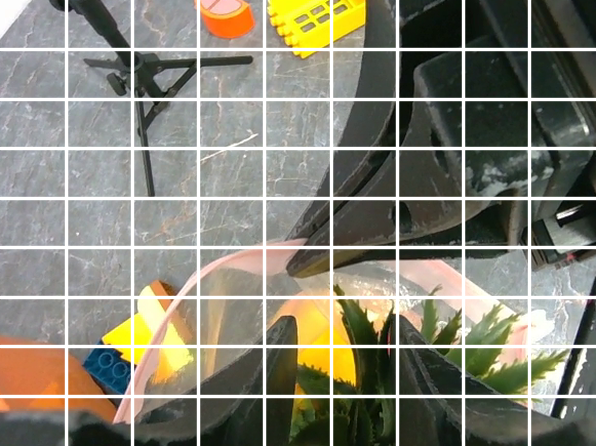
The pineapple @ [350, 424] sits 45 millimetres from the gripper's fingertips.
